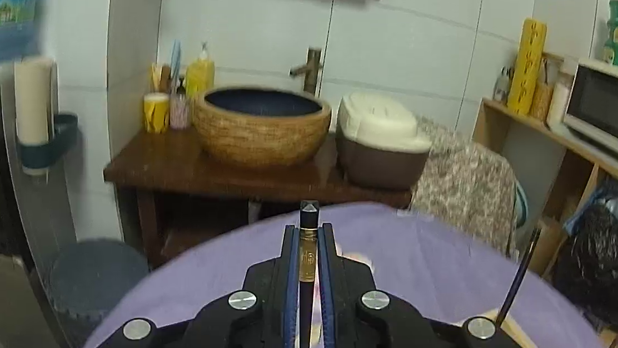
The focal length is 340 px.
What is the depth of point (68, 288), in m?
0.648
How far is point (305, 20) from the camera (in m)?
1.123
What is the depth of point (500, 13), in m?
1.178
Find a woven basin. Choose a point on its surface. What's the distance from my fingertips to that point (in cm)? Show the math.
Where the fingertips would meet: pixel (308, 236), depth ≈ 13.1 cm
Woven basin: pixel (247, 127), depth ≈ 78.1 cm
Ahead = object depth - fingertip depth = 78.1 - 13.1 = 65.0 cm
Right of the fingertips ≈ -14.2 cm
Down from the fingertips ≈ -8.2 cm
Straight-line distance = √(ahead² + right² + down²) = √(65.0² + (-14.2)² + (-8.2)²) = 67.0 cm
